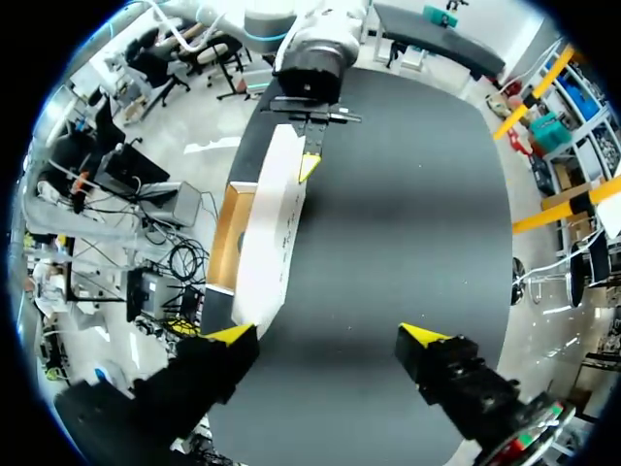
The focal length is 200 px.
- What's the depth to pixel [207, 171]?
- Pixel [207, 171] sits about 121.5 centimetres away.
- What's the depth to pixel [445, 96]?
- Pixel [445, 96] sits about 42.5 centimetres away.
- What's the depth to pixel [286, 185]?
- Pixel [286, 185] sits about 19.2 centimetres away.
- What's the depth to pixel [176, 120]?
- Pixel [176, 120] sits about 136.2 centimetres away.
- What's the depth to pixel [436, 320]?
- Pixel [436, 320] sits about 33.7 centimetres away.
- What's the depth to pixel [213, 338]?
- Pixel [213, 338] sits about 7.7 centimetres away.
